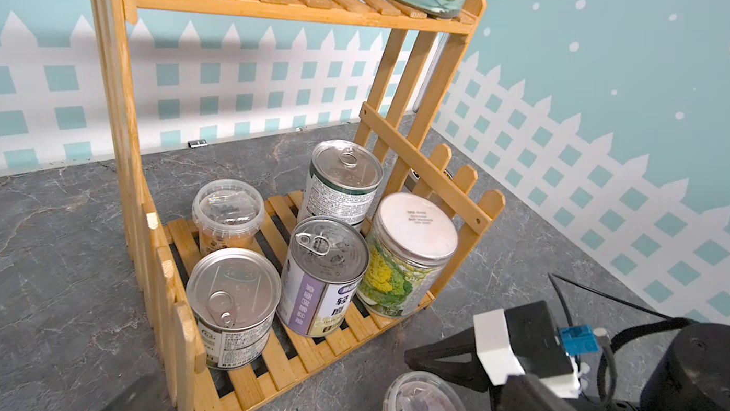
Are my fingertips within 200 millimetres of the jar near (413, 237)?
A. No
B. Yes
A
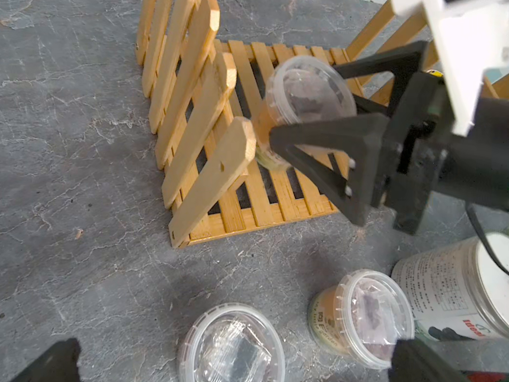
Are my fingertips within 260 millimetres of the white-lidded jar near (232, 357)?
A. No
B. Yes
B
